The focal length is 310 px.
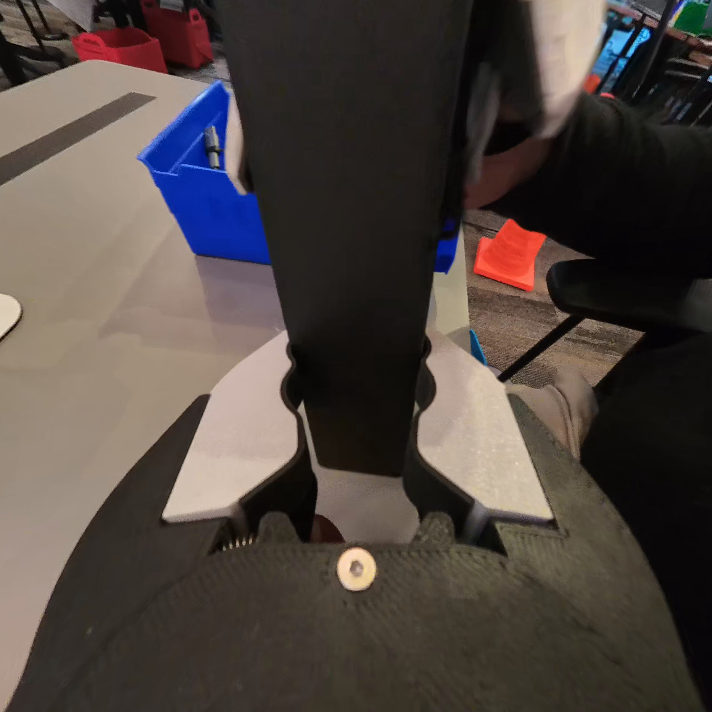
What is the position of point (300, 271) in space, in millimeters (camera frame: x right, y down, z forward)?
(-16, -25, 89)

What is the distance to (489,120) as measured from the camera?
0.08 metres

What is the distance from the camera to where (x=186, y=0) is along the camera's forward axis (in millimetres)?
2693

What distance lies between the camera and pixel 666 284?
30.8 centimetres

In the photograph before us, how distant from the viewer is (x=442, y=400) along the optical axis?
8.7 centimetres

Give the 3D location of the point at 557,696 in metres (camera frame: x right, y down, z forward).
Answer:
(0.025, 0.042, 0.037)

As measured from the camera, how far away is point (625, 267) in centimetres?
31.9

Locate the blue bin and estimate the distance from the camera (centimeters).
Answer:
(202, 196), 27.8 centimeters

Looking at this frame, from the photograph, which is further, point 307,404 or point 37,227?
point 37,227

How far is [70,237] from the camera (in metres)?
0.34

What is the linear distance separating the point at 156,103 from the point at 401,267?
0.72 m

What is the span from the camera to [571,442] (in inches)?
11.33

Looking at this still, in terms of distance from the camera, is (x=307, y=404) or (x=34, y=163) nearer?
(x=307, y=404)

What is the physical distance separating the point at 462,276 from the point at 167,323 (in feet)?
1.09

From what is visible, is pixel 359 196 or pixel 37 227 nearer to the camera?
pixel 359 196

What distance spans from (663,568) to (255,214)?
1.311 ft

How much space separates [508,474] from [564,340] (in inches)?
60.76

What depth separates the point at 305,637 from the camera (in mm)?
42
